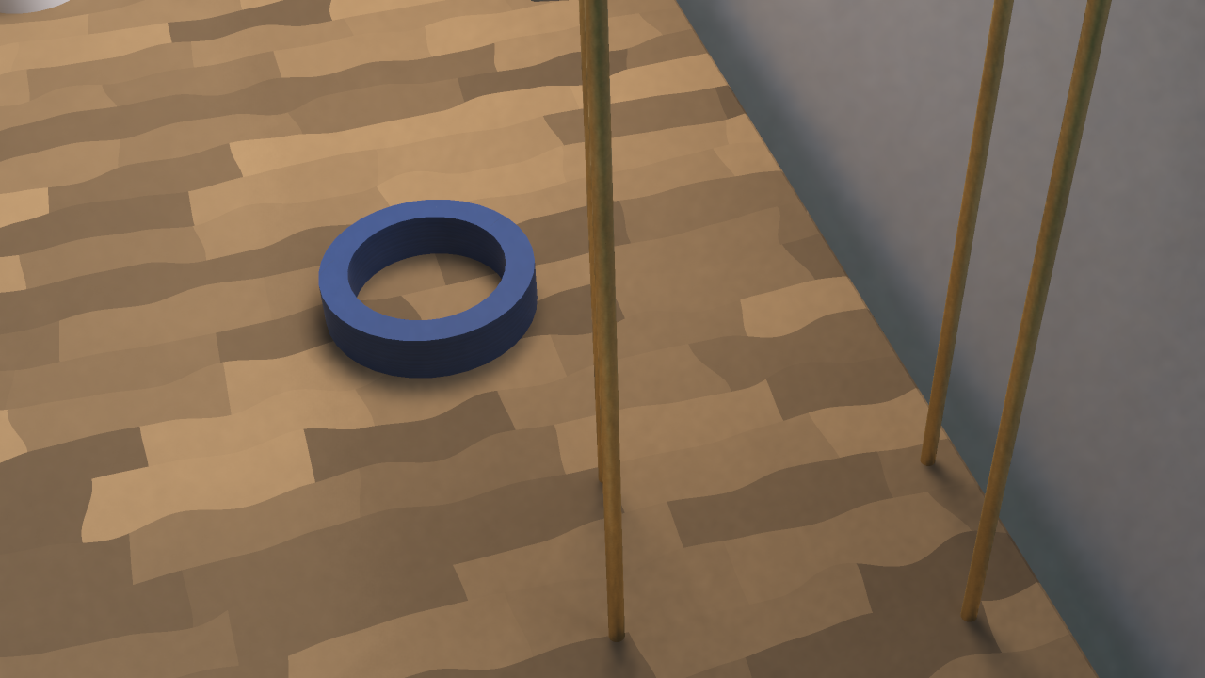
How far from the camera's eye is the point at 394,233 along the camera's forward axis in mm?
807

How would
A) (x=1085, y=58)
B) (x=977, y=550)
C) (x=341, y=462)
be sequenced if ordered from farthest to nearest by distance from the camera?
(x=341, y=462) > (x=977, y=550) > (x=1085, y=58)

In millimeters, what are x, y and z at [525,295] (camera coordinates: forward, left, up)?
(766, 36, 21)

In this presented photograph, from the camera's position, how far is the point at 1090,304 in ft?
2.044

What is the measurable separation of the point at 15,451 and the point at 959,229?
1.399 ft

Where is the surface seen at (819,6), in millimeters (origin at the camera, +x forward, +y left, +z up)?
(831, -111, 171)

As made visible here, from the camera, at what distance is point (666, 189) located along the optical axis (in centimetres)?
85.6

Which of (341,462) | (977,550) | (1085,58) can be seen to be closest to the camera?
(1085,58)

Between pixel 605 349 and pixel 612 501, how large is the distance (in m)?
0.076

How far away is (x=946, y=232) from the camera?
73.9 centimetres

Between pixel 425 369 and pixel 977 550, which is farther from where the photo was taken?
pixel 425 369

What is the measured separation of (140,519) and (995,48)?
0.404m

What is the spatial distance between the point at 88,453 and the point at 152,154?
223 millimetres

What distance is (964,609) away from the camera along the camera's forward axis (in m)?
0.645

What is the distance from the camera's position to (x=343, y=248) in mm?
790

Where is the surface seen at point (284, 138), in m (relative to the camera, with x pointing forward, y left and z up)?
(0.898, 0.176, 0.111)

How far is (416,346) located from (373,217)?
9.4 cm

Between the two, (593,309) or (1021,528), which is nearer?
(593,309)

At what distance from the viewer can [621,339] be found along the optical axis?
0.773m

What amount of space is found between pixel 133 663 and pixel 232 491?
94 mm

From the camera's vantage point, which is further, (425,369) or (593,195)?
(425,369)

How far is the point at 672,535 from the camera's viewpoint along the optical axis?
26.96 inches

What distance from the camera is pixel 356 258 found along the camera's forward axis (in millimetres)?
791
